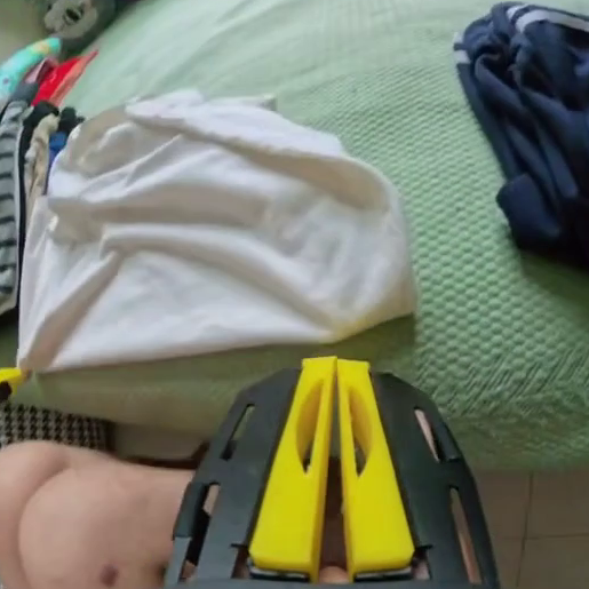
What's the distance from my viewpoint to the point at [296, 100], in cm? No need to be exact.
29
How far back from the lens is the point at [207, 360], in cm? No need to be exact.
24
what is distance of the point at [576, 316] to the camera
[cm] No need to be exact.
14
the depth at the point at [525, 406], in cm? No need to be exact.
15
Which is the more distant of the point at [451, 135] and the point at [544, 344]?
point at [451, 135]
the depth at the point at [549, 132], in cm? No need to be exact.
14
